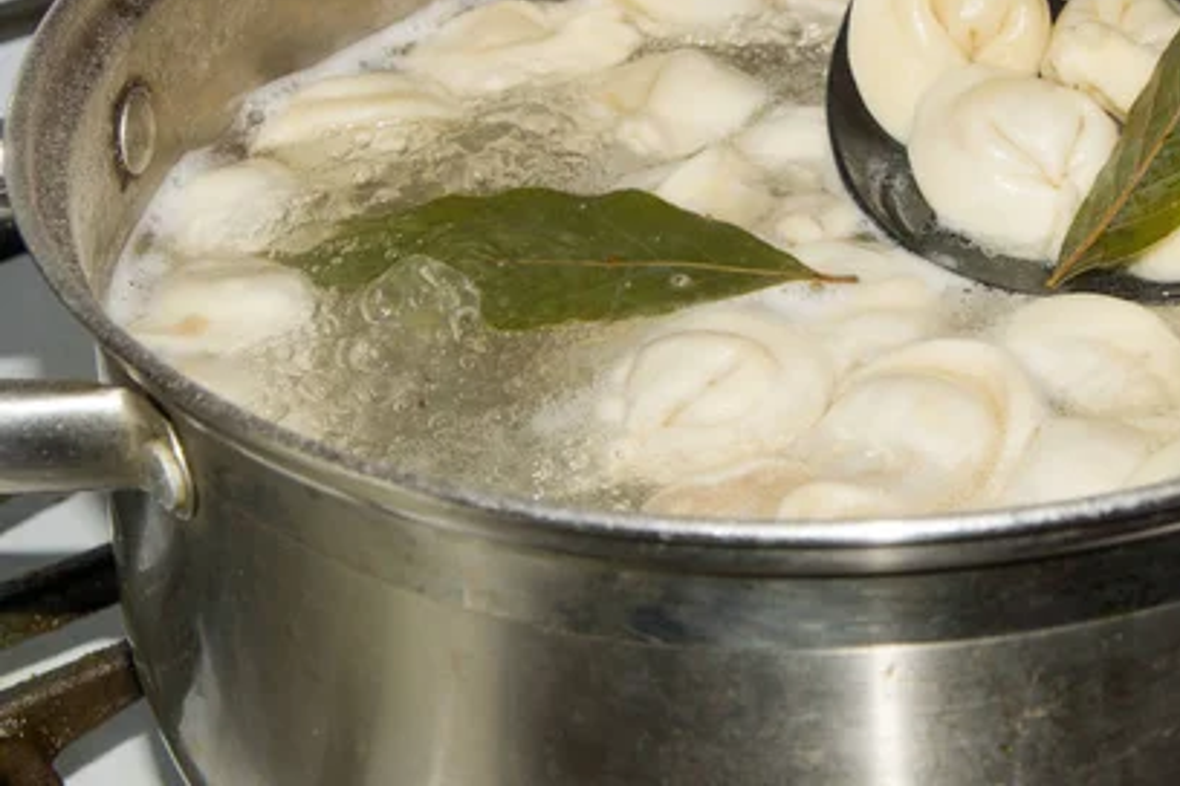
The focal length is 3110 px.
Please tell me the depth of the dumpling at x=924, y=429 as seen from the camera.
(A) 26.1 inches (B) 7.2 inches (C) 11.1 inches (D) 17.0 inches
(D) 17.0 inches
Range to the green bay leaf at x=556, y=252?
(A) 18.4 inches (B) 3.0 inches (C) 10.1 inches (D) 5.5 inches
(A) 18.4 inches
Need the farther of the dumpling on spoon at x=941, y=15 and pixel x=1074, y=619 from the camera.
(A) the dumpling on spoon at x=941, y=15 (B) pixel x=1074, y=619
(A) the dumpling on spoon at x=941, y=15
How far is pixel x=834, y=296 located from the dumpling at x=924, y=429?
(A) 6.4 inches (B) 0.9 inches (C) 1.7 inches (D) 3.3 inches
(C) 1.7 inches
